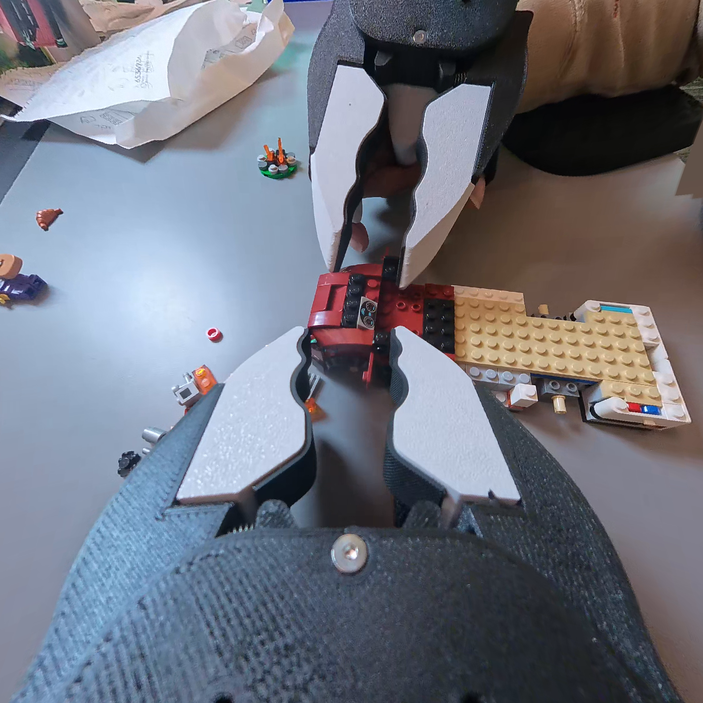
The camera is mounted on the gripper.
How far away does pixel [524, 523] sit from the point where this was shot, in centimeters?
Looks like 5.8 centimeters.

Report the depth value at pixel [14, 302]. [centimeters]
Approximately 19.0 centimeters.

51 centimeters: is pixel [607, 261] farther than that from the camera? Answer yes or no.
no

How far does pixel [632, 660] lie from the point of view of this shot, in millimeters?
Roughly 42 millimeters.

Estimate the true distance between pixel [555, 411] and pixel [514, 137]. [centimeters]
Approximately 24.2 centimeters.

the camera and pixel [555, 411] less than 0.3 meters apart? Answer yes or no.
yes

